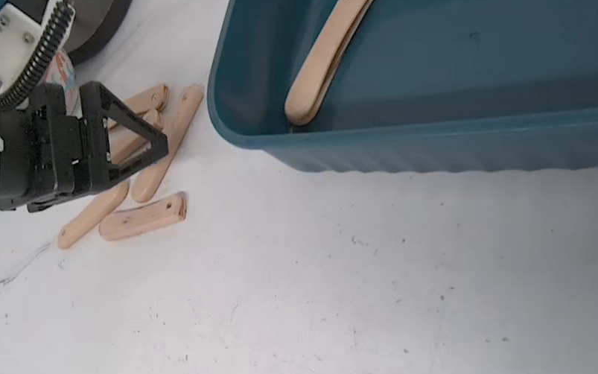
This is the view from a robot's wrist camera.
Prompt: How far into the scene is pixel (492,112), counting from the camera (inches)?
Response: roughly 10.8 inches

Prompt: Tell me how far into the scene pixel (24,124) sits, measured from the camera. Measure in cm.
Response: roughly 28.7 centimetres

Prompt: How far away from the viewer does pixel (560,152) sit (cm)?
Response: roughly 22.4 centimetres

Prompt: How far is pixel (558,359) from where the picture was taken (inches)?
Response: roughly 8.6 inches

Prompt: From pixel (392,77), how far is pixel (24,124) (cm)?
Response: roughly 21.9 centimetres

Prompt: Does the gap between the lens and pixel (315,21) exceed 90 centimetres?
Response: no

